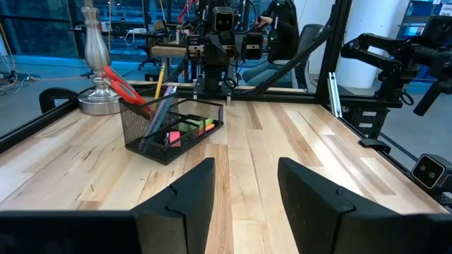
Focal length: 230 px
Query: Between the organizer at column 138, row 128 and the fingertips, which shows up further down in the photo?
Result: The fingertips.
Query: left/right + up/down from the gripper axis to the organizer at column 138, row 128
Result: 18cm to the left / 9cm down.
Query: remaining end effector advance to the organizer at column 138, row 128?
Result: 31cm.
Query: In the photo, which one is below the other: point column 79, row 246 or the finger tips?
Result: Point column 79, row 246.
